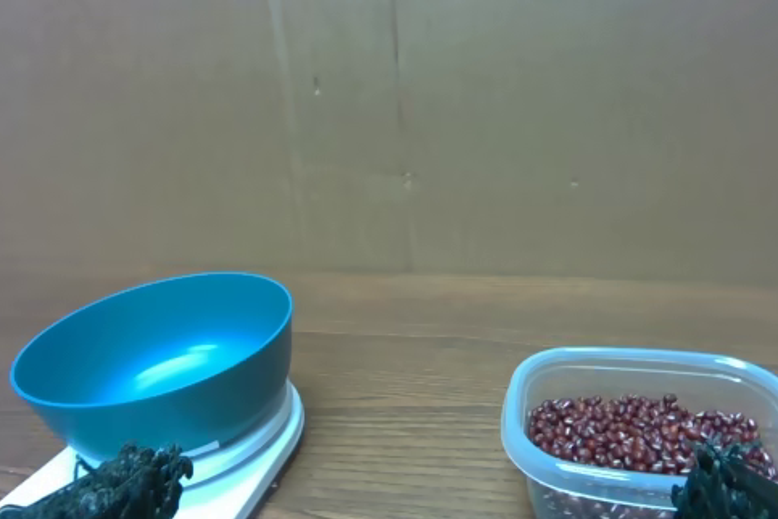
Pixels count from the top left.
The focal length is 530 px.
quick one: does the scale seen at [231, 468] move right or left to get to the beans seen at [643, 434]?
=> right
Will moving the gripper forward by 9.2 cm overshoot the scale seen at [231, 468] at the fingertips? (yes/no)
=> no
